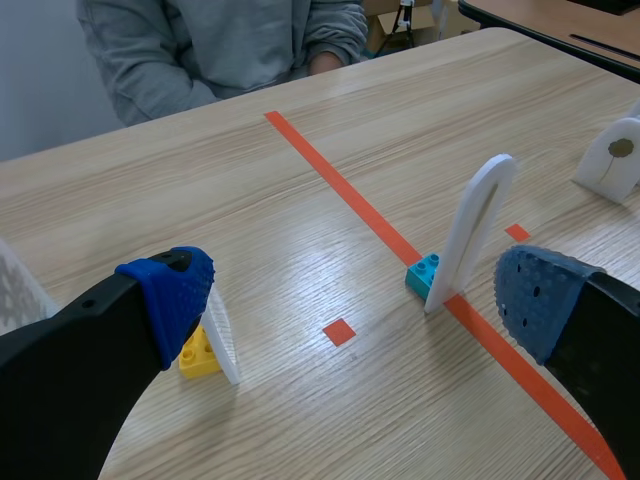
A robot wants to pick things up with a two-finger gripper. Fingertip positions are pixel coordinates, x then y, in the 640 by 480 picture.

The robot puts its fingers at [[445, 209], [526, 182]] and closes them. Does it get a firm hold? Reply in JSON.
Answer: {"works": true}

